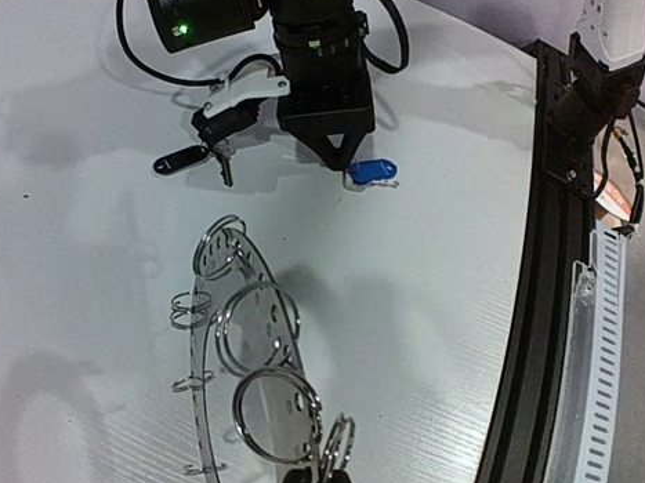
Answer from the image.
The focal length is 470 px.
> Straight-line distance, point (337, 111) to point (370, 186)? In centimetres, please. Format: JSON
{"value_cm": 11.6}
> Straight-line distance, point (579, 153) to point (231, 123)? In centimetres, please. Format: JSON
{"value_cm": 40.4}
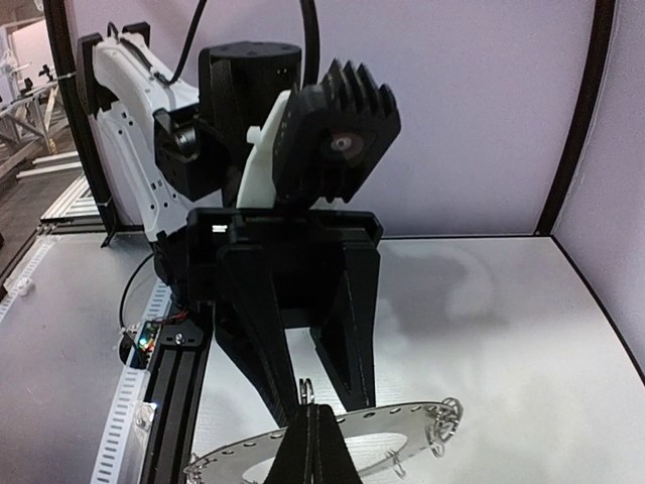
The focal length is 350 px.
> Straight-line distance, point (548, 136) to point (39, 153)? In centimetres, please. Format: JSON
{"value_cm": 435.2}
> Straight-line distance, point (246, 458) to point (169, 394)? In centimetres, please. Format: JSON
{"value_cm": 37.4}
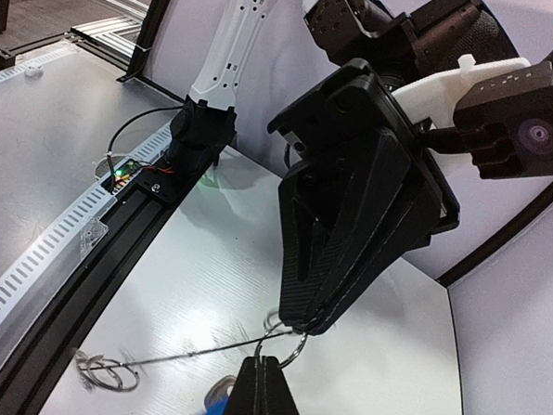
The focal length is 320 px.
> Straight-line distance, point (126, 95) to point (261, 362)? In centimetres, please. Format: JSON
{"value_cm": 68.6}
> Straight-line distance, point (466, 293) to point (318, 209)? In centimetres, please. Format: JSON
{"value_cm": 82.8}
